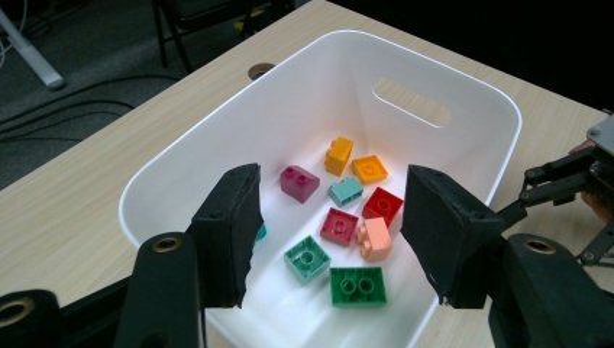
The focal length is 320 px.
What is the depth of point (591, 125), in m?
0.442
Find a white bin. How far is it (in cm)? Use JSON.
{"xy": [356, 89], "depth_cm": 33.8}
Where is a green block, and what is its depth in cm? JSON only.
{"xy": [356, 283], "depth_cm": 28.3}
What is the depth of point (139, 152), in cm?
39.1
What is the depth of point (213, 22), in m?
1.094
